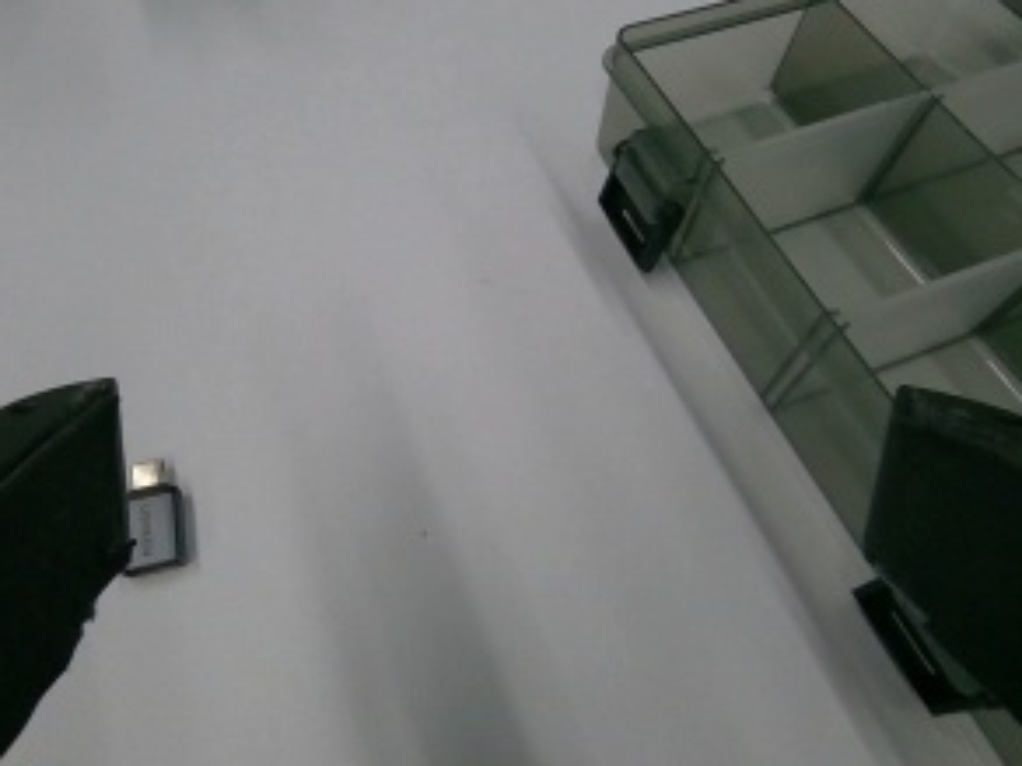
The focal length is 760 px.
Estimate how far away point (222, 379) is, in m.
0.202
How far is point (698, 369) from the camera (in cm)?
19.9
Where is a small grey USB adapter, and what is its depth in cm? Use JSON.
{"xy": [155, 498], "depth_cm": 18.0}
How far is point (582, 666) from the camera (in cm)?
16.3
